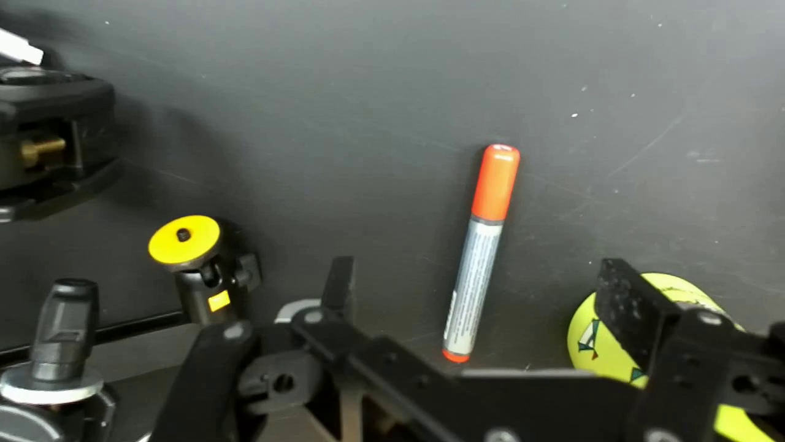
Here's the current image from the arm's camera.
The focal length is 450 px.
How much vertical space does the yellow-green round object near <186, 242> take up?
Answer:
5.0 cm
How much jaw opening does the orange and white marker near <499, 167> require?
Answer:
1.7 cm
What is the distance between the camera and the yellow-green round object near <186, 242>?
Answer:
22.3 cm
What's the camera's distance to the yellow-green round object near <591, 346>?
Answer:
23.9 cm
